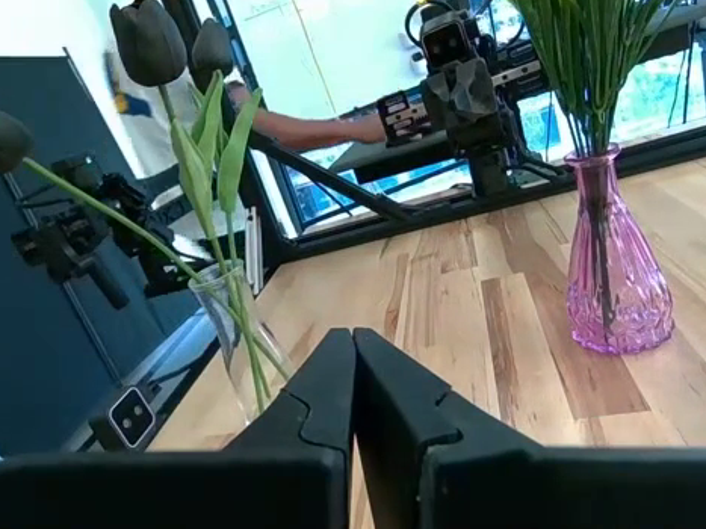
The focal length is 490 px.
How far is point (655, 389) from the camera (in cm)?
31.3
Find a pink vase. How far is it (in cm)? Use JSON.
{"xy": [619, 293], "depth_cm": 34.0}
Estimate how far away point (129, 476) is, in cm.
3.5
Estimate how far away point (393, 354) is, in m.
0.09
